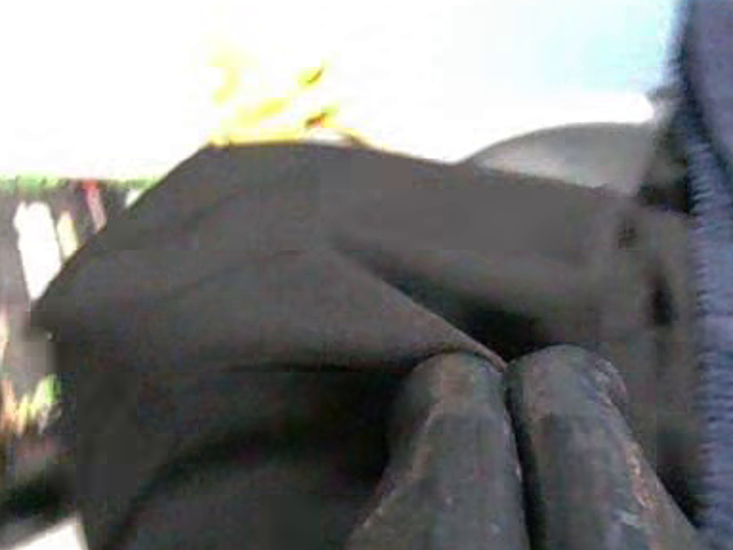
Prompt: How far off is the black garment @ column 272, row 302 from whoever took this picture (inches)? Say it as you would aloud.
Response: Four inches

Prompt: Does the point at column 712, row 283 or the point at column 520, row 161 sit farther from the camera?
Response: The point at column 520, row 161

Prompt: how far the point at column 184, row 466 from the black garment @ column 272, row 302
Use inches. Say it as you would aloud.
Response: One inch

Prompt: How much extra distance from the camera does the point at column 709, row 289 have compared with the point at column 317, row 407 (inches)? Say it as you would aloud.
Response: Three inches

